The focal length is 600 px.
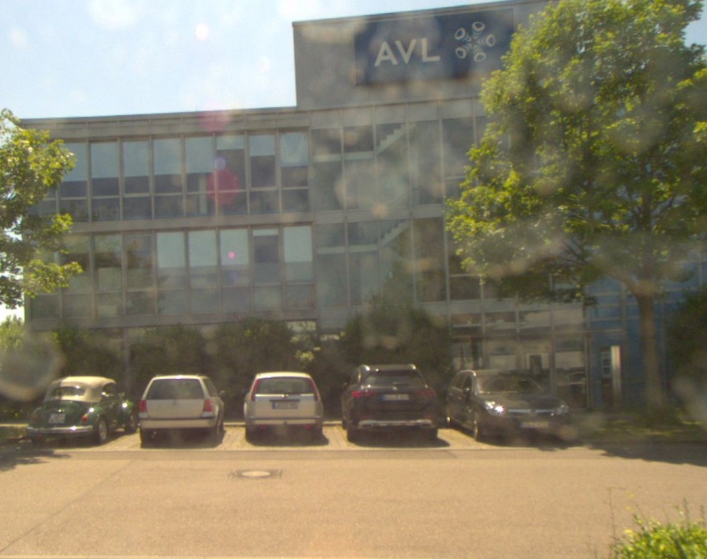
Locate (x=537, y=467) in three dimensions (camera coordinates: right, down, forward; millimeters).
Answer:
(3038, 3196, 10504)

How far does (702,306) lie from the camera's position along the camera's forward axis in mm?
20361

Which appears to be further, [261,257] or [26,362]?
[261,257]

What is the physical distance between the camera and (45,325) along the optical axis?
20653 millimetres

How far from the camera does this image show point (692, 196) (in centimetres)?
1283

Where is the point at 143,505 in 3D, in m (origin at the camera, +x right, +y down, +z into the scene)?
(-2.72, 2.88, 7.10)

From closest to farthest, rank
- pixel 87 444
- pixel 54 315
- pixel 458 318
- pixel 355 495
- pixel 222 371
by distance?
pixel 355 495
pixel 87 444
pixel 222 371
pixel 54 315
pixel 458 318

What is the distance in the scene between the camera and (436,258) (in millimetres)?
28081

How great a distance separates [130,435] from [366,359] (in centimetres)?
749

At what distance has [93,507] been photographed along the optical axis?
22.5 feet

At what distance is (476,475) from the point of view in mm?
9684

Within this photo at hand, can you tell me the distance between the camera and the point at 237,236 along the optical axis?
2281 cm

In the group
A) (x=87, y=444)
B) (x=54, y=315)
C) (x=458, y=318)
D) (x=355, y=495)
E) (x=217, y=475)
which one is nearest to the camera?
(x=355, y=495)

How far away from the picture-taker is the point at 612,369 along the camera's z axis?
19.5 metres

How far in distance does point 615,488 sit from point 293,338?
11607 mm

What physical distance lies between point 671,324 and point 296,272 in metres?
13.2

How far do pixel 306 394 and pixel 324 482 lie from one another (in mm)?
6459

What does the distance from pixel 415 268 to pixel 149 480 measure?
1584 cm

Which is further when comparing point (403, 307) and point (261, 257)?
point (261, 257)

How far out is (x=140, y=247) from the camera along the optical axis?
76.5 ft

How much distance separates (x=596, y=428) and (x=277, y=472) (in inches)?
340

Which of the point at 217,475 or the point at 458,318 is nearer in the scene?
the point at 217,475

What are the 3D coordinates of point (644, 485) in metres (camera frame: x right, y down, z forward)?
(4.12, 3.02, 9.20)
